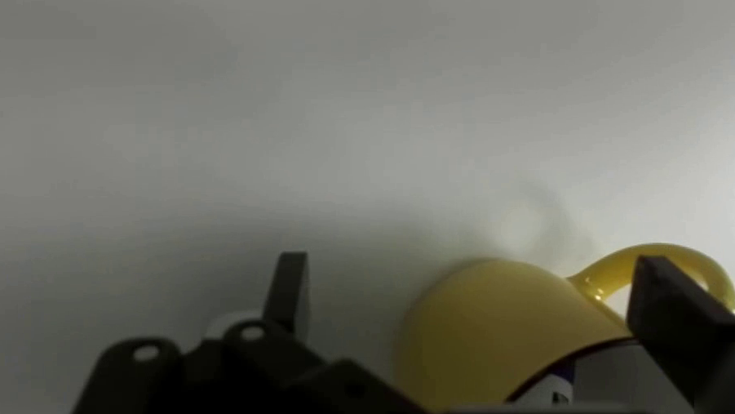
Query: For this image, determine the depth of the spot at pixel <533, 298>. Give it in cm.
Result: 21.0
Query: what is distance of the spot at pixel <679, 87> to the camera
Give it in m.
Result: 0.251
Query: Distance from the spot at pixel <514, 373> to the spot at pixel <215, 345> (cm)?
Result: 9.7
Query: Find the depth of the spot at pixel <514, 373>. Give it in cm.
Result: 17.6
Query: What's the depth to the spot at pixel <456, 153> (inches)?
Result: 9.2
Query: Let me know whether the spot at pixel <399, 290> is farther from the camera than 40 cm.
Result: No
